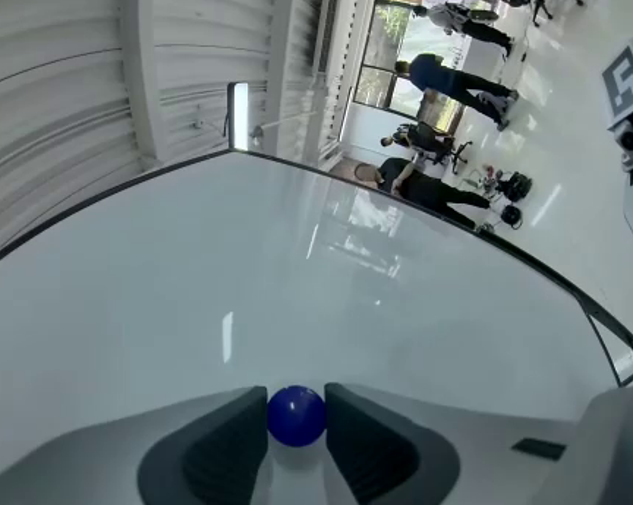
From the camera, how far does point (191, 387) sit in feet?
0.352

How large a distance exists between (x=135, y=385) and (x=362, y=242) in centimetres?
27.3

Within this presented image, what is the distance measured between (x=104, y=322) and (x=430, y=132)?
502.8 centimetres

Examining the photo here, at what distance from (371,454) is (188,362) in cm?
12.0

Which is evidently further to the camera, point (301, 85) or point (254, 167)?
point (301, 85)

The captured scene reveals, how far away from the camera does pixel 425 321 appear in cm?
19.9

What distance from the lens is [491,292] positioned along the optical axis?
270mm

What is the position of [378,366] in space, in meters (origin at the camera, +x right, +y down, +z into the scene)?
(0.048, 0.084, 0.151)

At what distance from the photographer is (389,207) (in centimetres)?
40.5

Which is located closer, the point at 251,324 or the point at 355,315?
the point at 251,324

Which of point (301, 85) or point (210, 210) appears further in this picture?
point (301, 85)

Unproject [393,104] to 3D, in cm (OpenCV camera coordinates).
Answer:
(209.8, -396.6, 532.4)

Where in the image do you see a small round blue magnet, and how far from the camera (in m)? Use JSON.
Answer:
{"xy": [296, 416], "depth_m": 0.085}

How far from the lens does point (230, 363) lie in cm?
12.7

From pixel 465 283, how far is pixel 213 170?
454mm

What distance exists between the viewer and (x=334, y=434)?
8.1 cm

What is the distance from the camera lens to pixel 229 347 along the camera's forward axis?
0.446 ft

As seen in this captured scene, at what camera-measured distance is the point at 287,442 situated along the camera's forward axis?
81mm
